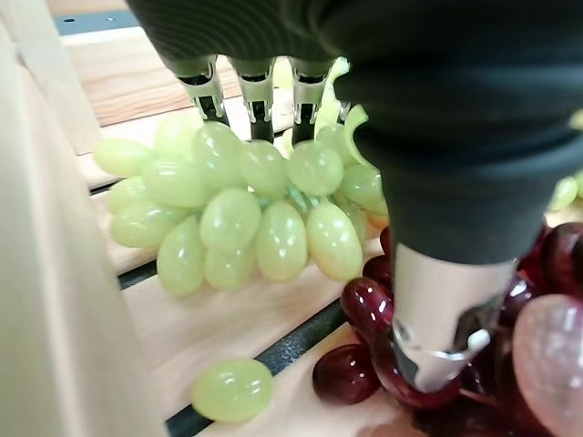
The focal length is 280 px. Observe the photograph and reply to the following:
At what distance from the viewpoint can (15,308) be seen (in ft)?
0.251

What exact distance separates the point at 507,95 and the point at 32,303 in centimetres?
11.9

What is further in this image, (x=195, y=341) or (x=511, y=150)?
(x=195, y=341)

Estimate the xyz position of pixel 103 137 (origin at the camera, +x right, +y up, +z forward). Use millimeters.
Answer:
(-145, 72, 213)

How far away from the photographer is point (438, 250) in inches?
2.49

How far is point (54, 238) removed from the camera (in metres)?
0.099

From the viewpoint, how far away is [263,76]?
131 mm

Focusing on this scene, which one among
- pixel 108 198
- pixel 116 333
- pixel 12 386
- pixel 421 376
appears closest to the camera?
pixel 12 386

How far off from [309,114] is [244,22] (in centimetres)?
8.3

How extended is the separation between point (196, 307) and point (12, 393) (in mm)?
79

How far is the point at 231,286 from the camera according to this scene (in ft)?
0.410

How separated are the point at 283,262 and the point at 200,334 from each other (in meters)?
0.058

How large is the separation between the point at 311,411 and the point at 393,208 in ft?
0.328

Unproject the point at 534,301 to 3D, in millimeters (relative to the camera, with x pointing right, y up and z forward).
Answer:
(80, -23, 96)

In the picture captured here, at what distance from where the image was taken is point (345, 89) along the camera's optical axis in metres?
0.059

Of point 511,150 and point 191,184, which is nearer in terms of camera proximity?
point 511,150

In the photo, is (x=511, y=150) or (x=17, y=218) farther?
(x=17, y=218)

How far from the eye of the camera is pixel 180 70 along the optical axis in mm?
107

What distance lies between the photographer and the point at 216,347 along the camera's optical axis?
13.2cm

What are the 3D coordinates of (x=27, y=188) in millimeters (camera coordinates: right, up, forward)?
(-97, 17, 103)

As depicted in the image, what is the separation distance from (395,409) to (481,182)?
4.67 inches

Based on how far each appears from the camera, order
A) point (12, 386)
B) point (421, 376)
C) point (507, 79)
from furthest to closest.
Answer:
point (421, 376), point (12, 386), point (507, 79)

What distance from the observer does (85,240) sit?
124mm
